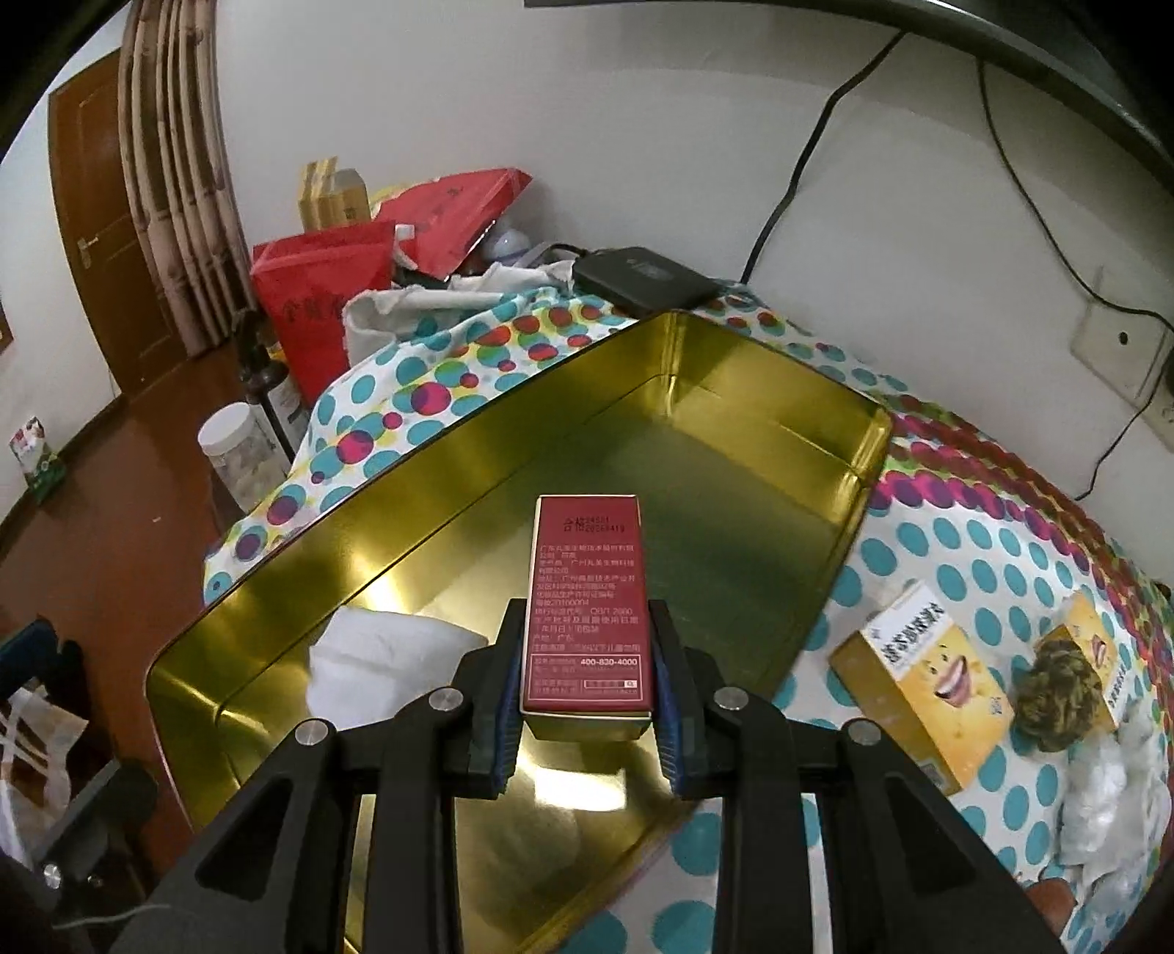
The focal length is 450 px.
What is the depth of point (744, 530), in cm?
21.7
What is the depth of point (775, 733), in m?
0.067
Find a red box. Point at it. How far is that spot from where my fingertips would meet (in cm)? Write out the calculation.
Where the fingertips would meet: pixel (589, 623), depth ≈ 12.9 cm
Red box: pixel (588, 654), depth ≈ 9.6 cm
Ahead = object depth - fingertip depth = 9.6 - 12.9 = -3.3 cm
Right of the fingertips ≈ 0.0 cm
Down from the fingertips ≈ -0.2 cm
Total distance = √(ahead² + right² + down²) = √((-3.3)² + 0.0² + (-0.2)²) = 3.3 cm
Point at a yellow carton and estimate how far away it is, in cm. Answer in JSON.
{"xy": [915, 674], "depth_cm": 13.3}
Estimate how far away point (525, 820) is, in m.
0.130
